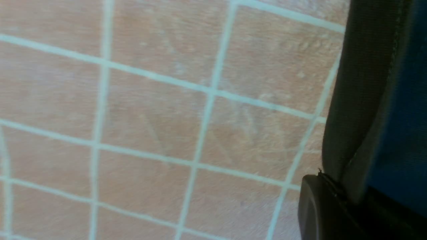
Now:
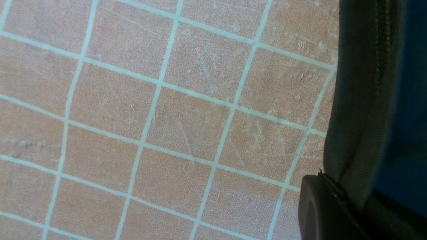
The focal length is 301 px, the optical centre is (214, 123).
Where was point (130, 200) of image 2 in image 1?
[98, 206]
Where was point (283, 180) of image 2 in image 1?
[283, 179]
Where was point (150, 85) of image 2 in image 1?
[93, 66]
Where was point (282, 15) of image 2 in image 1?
out of view
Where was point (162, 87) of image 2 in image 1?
[109, 68]
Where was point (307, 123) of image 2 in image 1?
[313, 109]
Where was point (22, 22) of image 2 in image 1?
out of view
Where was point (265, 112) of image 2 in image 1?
[256, 97]
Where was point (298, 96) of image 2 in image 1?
[303, 73]
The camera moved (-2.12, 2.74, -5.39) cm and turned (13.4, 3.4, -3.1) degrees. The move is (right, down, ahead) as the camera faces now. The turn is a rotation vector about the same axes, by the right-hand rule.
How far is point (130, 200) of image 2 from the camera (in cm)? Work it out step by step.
In image 1: (98, 206)
Lens distortion: small
With the camera's turn undone = (98, 206) rotated by (-13.4, -3.4, 3.1) degrees = (57, 284)
Parallax in y = 284 − 200 = 84 px
Pixels from centre = 284 − 123 = 161 px
Depth = (focal length × move down − pixels from centre × move ahead) ÷ parallax = (301 × 2.74 − 161 × (-5.39)) ÷ 84 = (824.74 − (-867.79)) ÷ 84 = 1692.53 ÷ 84 = 20.1 cm
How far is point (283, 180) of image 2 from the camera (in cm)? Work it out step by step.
In image 1: (283, 179)
Lens distortion: small
With the camera's turn undone = (283, 179) rotated by (-13.4, -3.4, 3.1) degrees = (264, 259)
Parallax in y = 259 − 180 = 79 px
Pixels from centre = 259 − 123 = 136 px
Depth = (focal length × move down − pixels from centre × move ahead) ÷ parallax = (301 × 2.74 − 136 × (-5.39)) ÷ 79 = (824.74 − (-733.04)) ÷ 79 = 1557.78 ÷ 79 = 19.7 cm
